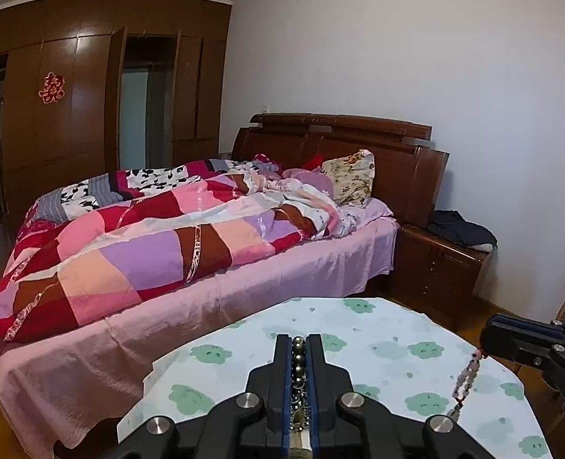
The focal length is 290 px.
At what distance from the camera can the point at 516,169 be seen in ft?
4.141

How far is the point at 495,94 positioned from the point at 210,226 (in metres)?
1.759

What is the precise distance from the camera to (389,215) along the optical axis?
5.455ft

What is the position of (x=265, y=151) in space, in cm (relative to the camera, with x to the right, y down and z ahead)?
(-15.3, -69.9, 252.8)

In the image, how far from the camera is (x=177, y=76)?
108.39 inches

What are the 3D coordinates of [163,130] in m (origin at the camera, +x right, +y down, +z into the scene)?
(-1.350, -1.171, 2.994)

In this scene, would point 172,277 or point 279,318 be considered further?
point 172,277

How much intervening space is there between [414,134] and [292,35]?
5.474 ft

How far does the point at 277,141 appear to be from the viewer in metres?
2.452

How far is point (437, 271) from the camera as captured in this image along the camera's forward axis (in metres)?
1.397

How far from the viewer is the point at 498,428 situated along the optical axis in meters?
0.252

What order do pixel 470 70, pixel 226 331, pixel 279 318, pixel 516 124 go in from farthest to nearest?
pixel 470 70
pixel 516 124
pixel 279 318
pixel 226 331

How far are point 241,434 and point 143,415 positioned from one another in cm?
33.2

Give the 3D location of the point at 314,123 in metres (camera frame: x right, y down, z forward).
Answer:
(0.244, -0.850, 2.192)

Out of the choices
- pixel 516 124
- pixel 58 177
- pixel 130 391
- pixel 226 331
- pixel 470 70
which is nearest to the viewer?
pixel 226 331

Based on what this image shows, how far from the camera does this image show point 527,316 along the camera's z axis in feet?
4.185

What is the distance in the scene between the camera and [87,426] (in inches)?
22.19

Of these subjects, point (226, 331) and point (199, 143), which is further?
point (199, 143)

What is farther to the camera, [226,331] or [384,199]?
[384,199]

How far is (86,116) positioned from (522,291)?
12.971ft

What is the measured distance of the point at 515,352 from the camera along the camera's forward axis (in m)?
0.101

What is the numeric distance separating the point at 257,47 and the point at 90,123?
1918 mm

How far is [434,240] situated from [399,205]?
32.8 cm
